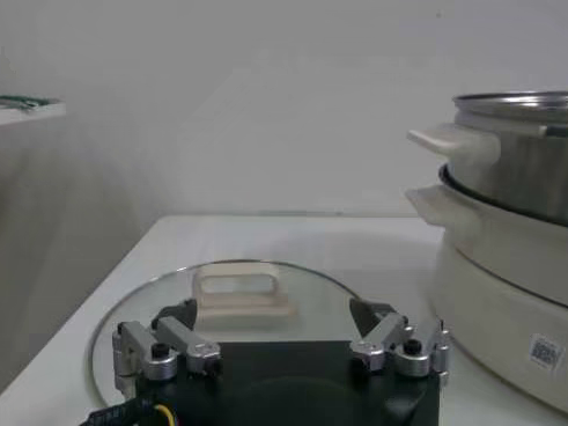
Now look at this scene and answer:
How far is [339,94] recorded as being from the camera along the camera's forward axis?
0.634m

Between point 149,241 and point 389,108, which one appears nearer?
point 149,241

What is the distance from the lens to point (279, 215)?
2.306 ft

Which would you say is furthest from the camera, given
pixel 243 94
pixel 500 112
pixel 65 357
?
pixel 243 94

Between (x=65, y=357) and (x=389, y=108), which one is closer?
(x=65, y=357)

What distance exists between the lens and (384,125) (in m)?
0.651

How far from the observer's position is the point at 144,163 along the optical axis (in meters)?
0.676

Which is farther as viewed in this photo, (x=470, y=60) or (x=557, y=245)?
(x=470, y=60)

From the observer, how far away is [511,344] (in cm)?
29.9

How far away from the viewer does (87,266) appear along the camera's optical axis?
29.51 inches

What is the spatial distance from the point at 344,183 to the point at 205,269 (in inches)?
14.97

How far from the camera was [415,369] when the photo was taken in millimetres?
154

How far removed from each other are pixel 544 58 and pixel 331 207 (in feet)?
1.300

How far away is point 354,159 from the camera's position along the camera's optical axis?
67.1 cm

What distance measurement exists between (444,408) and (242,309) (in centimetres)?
18.6

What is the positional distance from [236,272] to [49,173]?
1.736 ft

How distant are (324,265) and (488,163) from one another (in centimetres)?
27.4

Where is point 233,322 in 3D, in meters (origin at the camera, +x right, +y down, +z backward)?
(-0.052, 0.111, -0.382)

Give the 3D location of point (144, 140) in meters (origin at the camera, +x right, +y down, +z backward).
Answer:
(-0.251, -0.129, -0.662)

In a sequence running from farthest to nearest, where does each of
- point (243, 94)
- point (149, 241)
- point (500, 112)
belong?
1. point (243, 94)
2. point (149, 241)
3. point (500, 112)

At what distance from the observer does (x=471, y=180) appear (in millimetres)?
318

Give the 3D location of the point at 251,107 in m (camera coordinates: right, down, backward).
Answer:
(-0.056, -0.178, -0.641)

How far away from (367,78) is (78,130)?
1.671 ft
